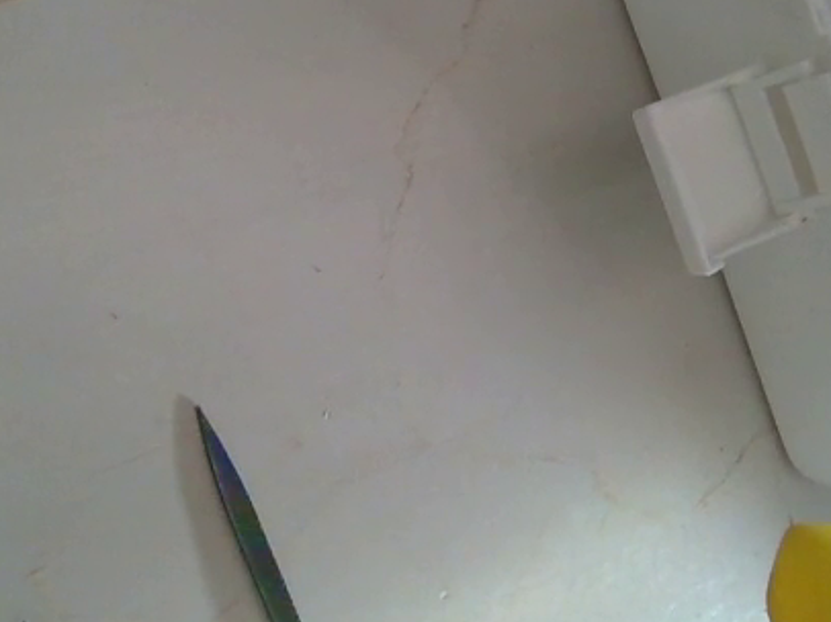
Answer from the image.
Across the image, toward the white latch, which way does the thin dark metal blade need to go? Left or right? right
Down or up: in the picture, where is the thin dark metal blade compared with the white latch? down
